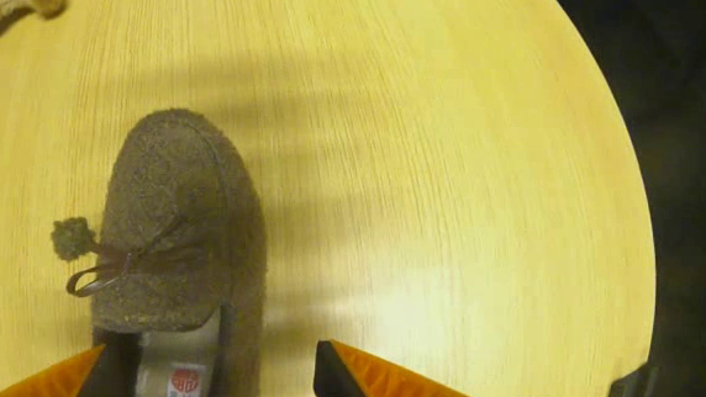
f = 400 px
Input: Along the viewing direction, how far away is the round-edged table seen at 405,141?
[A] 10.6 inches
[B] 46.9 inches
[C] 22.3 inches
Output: [A]
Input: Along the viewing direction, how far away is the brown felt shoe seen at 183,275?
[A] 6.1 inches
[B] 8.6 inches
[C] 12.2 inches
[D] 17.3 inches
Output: [A]
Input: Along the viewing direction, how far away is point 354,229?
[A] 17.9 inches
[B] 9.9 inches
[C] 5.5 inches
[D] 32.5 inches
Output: [B]
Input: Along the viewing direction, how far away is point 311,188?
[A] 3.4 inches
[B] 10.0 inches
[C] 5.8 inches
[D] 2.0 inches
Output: [B]
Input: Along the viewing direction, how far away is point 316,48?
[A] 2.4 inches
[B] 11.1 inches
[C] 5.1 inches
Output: [B]
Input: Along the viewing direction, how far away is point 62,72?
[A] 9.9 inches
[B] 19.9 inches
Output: [A]
